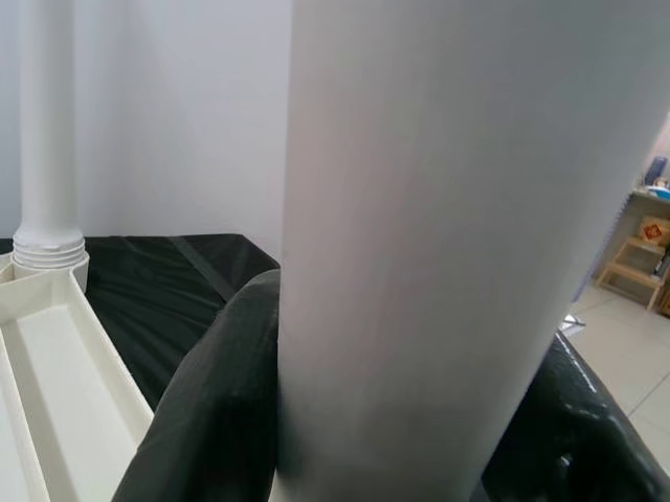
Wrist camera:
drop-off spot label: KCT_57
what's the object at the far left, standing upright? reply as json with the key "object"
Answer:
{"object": "white tube with a ridged base"}
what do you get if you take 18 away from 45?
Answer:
27
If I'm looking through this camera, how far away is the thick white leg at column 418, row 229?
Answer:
5.4 centimeters
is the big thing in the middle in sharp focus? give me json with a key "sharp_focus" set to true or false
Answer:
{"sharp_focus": false}
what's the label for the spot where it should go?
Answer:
KCT_57
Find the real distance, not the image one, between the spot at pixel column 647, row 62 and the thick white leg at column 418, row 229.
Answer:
3.0 centimeters
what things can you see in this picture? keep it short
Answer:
white tubes, a white tray-like part, black gripper fingers, black sheeting, a wooden stand, tiled floor
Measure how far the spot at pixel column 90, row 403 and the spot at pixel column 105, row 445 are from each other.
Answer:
4.1 centimeters
